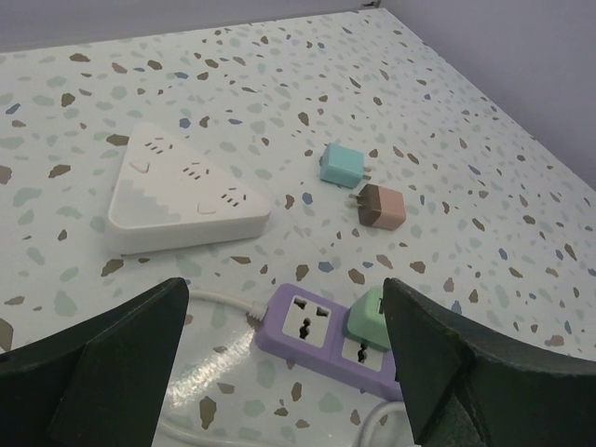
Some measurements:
Q: In pixel coordinates with the origin at the top-left and y increasing downward, which has the larger y value: the white power strip at (174,200) or the glossy purple power strip at (326,360)?
A: The glossy purple power strip.
Q: If the picture loses rows of pixels from its bottom, does the white power strip at (174,200) outlast the glossy purple power strip at (326,360)?
A: Yes.
Q: If the gripper moved sideways into the white power strip at (174,200), which side of the gripper, left or right, would lead into the contact, as the camera sees it?
A: Left.
Q: After a left-right flip of the image, is the white power strip at (174,200) to the right or left of the glossy purple power strip at (326,360)?
A: Right.
